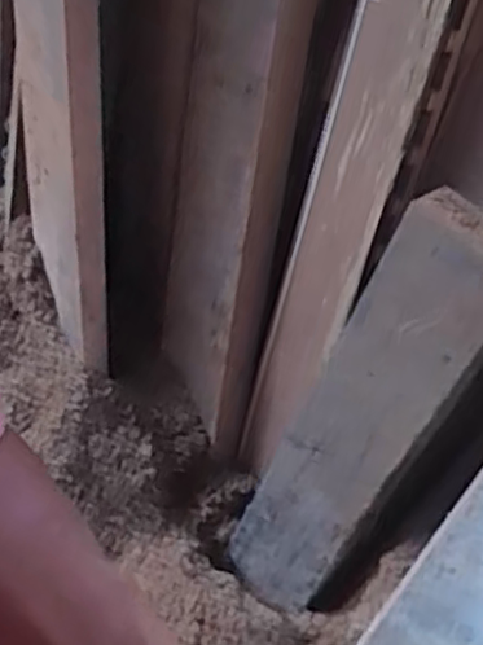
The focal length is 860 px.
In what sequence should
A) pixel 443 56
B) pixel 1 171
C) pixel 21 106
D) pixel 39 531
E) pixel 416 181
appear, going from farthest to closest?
1. pixel 1 171
2. pixel 21 106
3. pixel 416 181
4. pixel 443 56
5. pixel 39 531

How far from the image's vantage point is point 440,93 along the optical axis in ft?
2.58

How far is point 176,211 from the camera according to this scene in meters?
1.00

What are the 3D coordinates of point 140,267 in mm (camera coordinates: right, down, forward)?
(-128, -71, 1090)

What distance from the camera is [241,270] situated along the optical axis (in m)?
0.98

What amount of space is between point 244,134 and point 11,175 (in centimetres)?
33.1

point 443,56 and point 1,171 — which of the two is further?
point 1,171

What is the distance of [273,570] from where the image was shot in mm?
1069

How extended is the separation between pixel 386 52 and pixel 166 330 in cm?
48.1

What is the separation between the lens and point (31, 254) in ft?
3.47

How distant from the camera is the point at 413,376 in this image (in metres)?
0.82

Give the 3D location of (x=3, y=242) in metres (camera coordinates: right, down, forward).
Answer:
(-0.298, -0.100, 1.072)

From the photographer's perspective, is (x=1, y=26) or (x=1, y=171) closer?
(x=1, y=26)

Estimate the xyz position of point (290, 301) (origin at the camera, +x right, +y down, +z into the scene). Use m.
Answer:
(0.057, -0.026, 1.003)

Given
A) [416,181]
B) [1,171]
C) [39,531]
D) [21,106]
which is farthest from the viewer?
[1,171]

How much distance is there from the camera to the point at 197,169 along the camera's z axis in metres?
0.95

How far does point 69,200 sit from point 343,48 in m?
0.35

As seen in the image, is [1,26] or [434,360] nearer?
[434,360]

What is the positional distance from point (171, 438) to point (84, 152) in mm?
382

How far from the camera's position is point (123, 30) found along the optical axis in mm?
923

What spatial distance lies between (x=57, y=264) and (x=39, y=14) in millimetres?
298

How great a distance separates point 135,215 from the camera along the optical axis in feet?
3.45

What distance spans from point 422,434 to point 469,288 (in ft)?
0.58
